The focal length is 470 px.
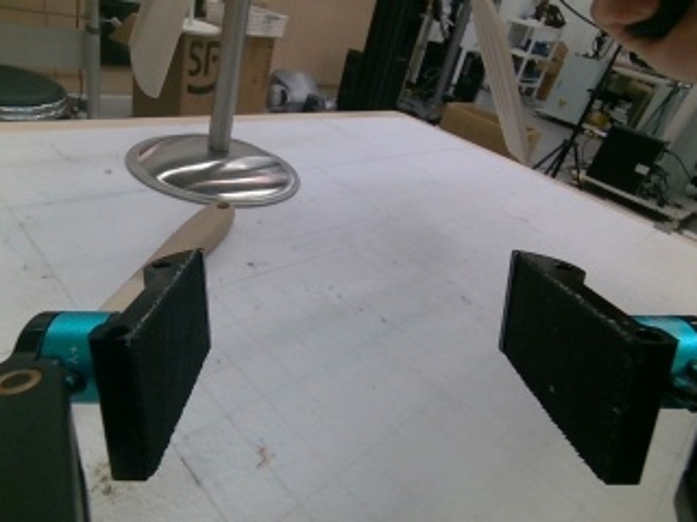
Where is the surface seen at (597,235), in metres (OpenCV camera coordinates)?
(0.259, -0.026, 0.513)

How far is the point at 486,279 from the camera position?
1.190 feet

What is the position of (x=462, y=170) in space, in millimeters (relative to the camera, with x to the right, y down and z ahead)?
(137, -109, 585)

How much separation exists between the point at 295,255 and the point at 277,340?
88mm

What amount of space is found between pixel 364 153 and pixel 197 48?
1.380m

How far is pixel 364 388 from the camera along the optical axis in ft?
0.766

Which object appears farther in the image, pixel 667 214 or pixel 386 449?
pixel 667 214

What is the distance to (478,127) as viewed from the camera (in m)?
2.197

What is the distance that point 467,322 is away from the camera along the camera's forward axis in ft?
1.005

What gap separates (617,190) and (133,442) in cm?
323.8

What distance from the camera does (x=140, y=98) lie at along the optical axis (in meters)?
1.800

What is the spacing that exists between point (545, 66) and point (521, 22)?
1.439 ft

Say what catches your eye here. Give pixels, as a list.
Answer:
- wooden handle (177, 249)

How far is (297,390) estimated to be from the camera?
0.721ft

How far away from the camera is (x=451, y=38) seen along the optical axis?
10.971 feet

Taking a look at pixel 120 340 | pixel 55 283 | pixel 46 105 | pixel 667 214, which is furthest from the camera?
pixel 667 214

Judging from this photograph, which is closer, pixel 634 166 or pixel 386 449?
pixel 386 449

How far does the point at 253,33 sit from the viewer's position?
1.793 metres
